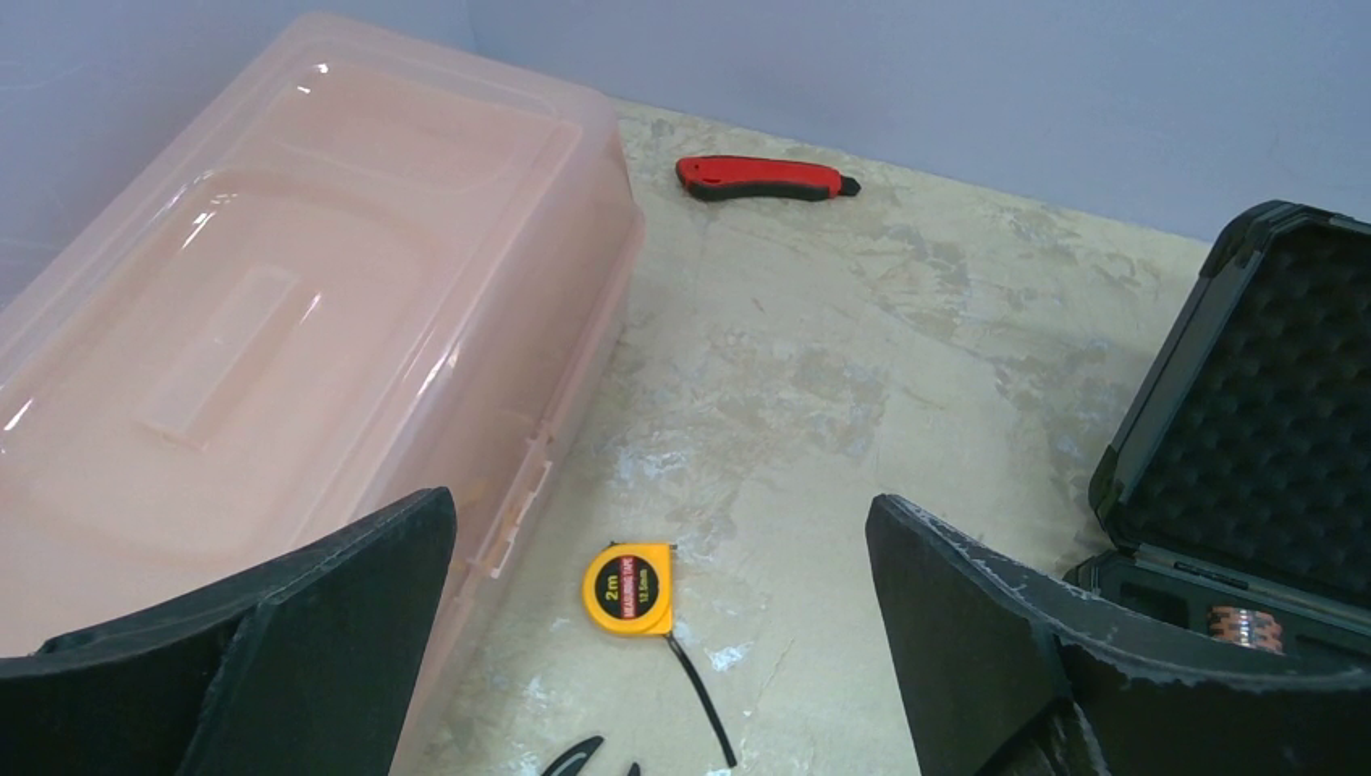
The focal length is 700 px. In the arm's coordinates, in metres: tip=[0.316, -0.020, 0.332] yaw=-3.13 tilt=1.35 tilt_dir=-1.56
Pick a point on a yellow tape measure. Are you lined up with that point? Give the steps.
Yellow tape measure: pixel (629, 587)
Going straight down, the gripper lands at: (657, 685)
Gap right in the picture: about -0.019 m
Gap up in the picture: about 0.053 m
Picture right, in the arm's axes = (cos(yaw), sin(yaw)) = (cos(-3.13), sin(-3.13)) = (-1.000, -0.012)
Picture up, in the arm's axes = (-sin(yaw), cos(yaw)) = (0.012, -1.000)
Move = gap right * picture right + gap up * picture up = -0.019 * (-1.000, -0.012) + 0.053 * (0.012, -1.000) = (0.020, -0.053) m
Goal = tip + move = (0.316, -0.020) + (0.020, -0.053) = (0.336, -0.073) m
Length of the move = sqrt(0.020^2 + (-0.053)^2) = 0.057 m
Lined up (within 0.02 m)? 0.057 >= 0.02, so no
